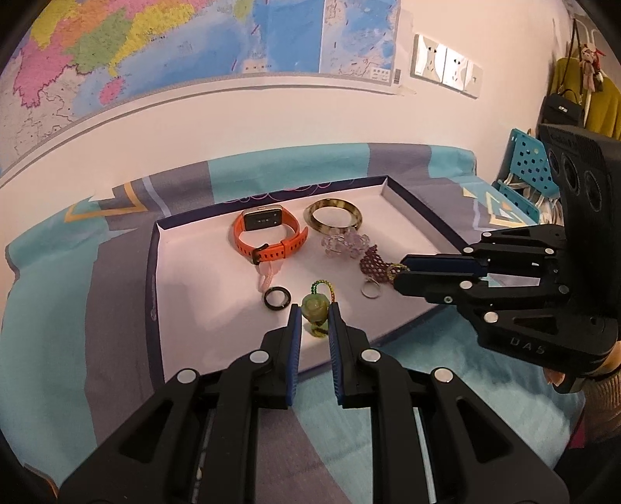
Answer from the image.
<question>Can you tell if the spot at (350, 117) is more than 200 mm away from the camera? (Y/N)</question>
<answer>Y.</answer>
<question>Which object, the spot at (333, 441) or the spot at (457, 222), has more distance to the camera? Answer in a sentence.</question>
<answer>Checking the spot at (333, 441) against the spot at (457, 222), the farther from the camera turns out to be the spot at (457, 222).</answer>
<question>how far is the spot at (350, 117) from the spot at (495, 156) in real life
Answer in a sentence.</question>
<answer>The straight-line distance between the spot at (495, 156) and the spot at (350, 117) is 625 mm.</answer>
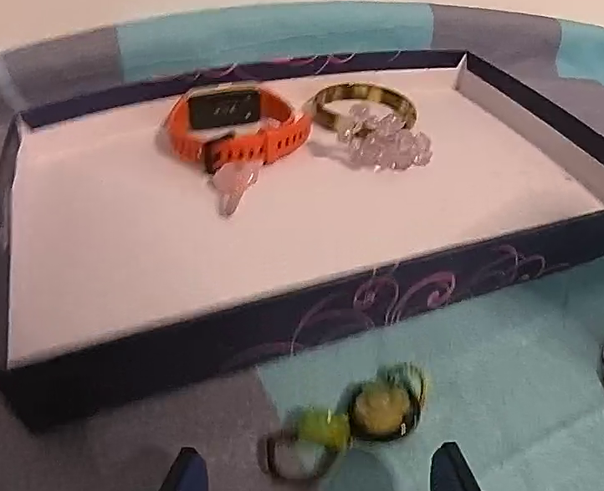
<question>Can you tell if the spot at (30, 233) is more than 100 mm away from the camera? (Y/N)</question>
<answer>Y.</answer>
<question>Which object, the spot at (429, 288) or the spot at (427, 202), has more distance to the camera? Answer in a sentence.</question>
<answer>Checking the spot at (429, 288) against the spot at (427, 202), the farther from the camera turns out to be the spot at (427, 202).</answer>
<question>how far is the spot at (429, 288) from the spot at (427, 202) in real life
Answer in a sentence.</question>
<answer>The straight-line distance between the spot at (427, 202) and the spot at (429, 288) is 77 mm.</answer>
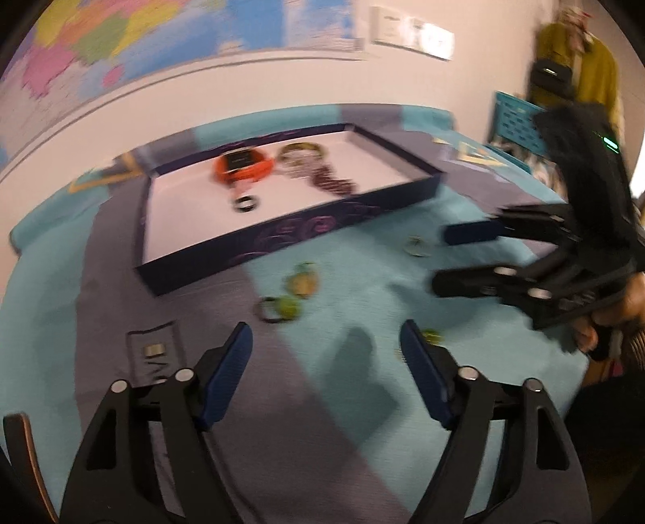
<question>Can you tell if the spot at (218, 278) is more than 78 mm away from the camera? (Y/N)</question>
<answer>Y.</answer>
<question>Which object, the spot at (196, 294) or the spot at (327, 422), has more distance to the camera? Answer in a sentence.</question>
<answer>Checking the spot at (196, 294) against the spot at (327, 422), the farther from the camera turns out to be the spot at (196, 294).</answer>
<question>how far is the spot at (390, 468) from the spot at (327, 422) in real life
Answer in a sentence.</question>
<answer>The straight-line distance between the spot at (327, 422) and the spot at (390, 468) is 43 mm.</answer>
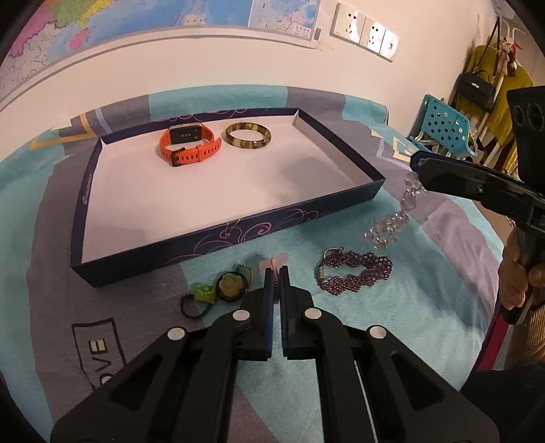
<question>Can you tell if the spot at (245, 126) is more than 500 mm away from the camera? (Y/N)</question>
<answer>N.</answer>
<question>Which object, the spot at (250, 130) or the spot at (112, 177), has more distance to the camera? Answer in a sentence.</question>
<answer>Checking the spot at (250, 130) against the spot at (112, 177), the farther from the camera turns out to be the spot at (250, 130).</answer>
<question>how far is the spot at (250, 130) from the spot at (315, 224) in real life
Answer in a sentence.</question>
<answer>The straight-line distance between the spot at (315, 224) and the spot at (250, 130) is 177 mm.</answer>
